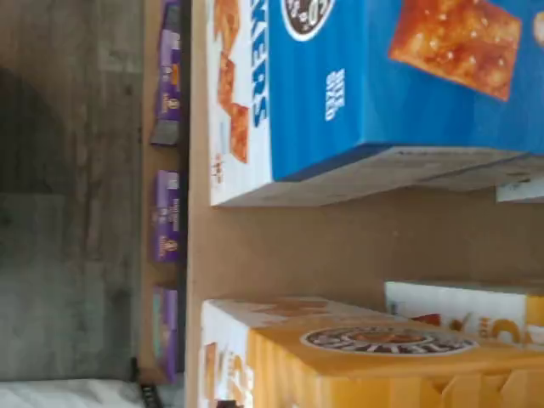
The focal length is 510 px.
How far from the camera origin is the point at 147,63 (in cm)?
99.2

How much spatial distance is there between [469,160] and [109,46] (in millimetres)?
1014

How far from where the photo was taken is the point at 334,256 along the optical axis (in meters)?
0.350

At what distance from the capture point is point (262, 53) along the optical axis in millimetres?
213

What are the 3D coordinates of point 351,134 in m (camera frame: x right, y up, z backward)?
(0.019, 0.021, -0.134)

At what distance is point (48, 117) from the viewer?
3.229 ft

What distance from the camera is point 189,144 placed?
0.358m

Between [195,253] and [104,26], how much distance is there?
86.5 centimetres

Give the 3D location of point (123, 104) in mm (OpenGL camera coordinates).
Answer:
(-312, 217, -1031)

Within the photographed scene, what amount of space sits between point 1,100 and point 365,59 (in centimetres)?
100.5

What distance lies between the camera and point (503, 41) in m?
0.135

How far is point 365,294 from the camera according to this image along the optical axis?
356mm

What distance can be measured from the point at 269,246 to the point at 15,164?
2.613 feet

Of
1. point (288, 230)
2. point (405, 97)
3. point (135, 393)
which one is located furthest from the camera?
point (135, 393)

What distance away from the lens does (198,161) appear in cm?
33.0

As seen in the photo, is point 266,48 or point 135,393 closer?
point 266,48

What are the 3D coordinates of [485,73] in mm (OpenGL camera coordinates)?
(53, 36, -132)

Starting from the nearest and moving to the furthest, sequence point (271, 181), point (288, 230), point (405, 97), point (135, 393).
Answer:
point (405, 97) < point (271, 181) < point (288, 230) < point (135, 393)

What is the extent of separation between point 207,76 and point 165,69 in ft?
1.604

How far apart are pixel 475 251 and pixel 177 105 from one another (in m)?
0.537

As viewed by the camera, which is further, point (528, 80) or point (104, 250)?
point (104, 250)

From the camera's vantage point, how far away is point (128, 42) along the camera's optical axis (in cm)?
104.4
